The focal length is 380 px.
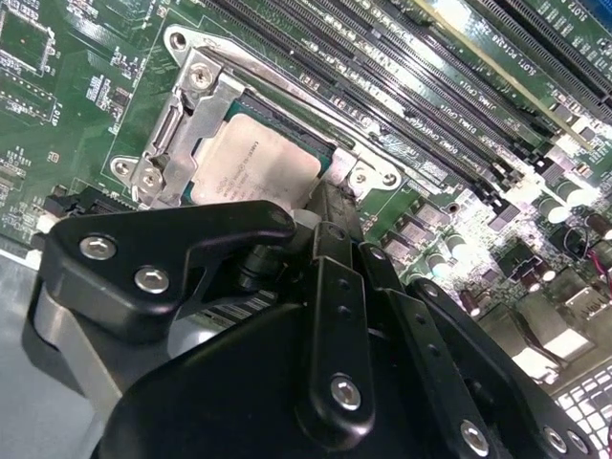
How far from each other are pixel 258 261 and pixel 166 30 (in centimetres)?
8.7

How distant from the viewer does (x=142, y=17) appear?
0.417 feet

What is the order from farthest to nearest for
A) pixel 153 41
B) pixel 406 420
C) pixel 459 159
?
pixel 459 159 > pixel 153 41 > pixel 406 420

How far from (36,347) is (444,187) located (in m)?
0.15

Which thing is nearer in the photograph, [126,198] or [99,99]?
[99,99]

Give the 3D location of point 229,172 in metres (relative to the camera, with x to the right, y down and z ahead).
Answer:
(-0.029, -0.021, 0.147)

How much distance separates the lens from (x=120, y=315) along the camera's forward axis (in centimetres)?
6.5

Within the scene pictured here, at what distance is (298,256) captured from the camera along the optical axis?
114 mm

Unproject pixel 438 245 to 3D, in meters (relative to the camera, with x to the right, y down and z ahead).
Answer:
(0.062, 0.008, 0.175)

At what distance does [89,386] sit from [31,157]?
0.13m

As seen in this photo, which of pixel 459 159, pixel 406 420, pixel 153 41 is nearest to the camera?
pixel 406 420

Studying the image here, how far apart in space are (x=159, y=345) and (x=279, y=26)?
0.11 meters

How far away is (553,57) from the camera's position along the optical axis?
0.13 m

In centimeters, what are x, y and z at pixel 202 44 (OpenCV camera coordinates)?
(-3.5, -6.3, 13.0)

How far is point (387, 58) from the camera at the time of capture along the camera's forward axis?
0.432 feet

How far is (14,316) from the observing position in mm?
153

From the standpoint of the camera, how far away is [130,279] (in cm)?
6.8

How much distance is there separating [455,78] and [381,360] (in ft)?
0.34

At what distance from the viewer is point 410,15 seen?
0.12 m

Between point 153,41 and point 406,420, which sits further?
point 153,41

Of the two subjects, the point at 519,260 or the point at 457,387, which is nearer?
the point at 457,387

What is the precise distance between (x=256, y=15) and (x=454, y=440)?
0.13 meters

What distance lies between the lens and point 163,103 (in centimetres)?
14.2
